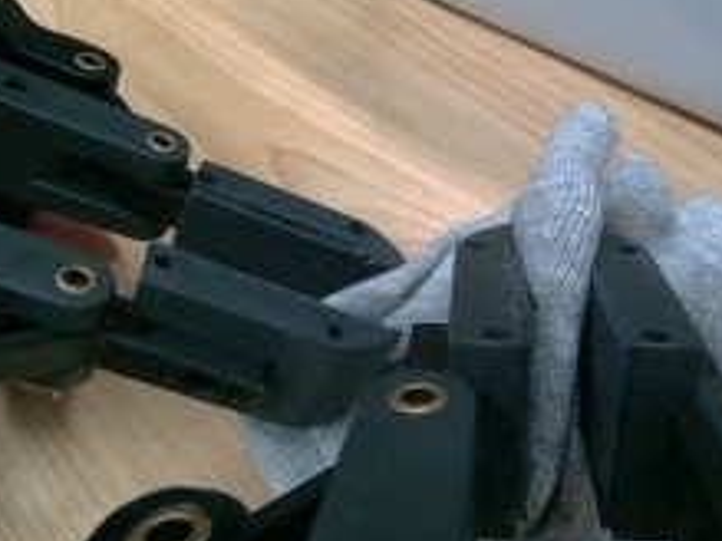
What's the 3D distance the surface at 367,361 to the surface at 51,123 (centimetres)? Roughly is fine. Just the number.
7
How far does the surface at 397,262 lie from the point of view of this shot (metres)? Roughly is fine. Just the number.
0.13
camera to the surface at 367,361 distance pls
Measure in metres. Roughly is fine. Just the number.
0.10
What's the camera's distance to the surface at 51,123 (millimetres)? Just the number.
130
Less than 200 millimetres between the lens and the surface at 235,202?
yes
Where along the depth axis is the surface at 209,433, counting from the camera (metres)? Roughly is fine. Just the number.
0.15
